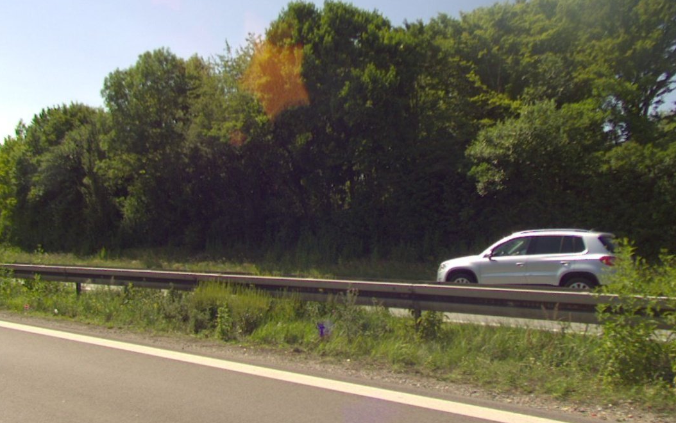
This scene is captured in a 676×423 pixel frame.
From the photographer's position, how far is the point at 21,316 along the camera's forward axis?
11.1 metres

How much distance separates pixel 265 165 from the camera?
3849cm

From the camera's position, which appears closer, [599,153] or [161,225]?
[599,153]

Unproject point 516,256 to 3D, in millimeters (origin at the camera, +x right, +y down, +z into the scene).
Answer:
(7811, 1943, 29162)

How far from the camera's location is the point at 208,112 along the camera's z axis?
3854cm

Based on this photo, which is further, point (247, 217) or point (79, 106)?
point (79, 106)

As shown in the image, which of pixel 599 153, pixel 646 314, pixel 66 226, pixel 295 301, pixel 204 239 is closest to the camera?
pixel 646 314

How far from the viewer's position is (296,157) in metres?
36.4

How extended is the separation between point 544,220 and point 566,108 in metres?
5.42

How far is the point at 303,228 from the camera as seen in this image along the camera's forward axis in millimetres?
38379

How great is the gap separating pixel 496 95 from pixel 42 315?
28.5 metres

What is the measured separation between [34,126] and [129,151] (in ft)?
72.8

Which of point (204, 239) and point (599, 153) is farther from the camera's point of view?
point (204, 239)

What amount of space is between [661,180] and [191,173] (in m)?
25.4

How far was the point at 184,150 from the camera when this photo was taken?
132 feet

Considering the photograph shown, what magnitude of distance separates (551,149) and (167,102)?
84.9 feet

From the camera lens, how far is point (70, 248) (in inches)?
1996

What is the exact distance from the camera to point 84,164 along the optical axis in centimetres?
4747

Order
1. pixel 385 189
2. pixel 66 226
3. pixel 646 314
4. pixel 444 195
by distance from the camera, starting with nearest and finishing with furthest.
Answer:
pixel 646 314 < pixel 444 195 < pixel 385 189 < pixel 66 226

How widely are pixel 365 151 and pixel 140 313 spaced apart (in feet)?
81.1

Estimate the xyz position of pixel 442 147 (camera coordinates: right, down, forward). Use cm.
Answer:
(535, -322, 3390)

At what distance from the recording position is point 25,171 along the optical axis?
55.7 metres

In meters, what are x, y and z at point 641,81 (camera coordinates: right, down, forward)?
(13.19, -5.54, 29.63)
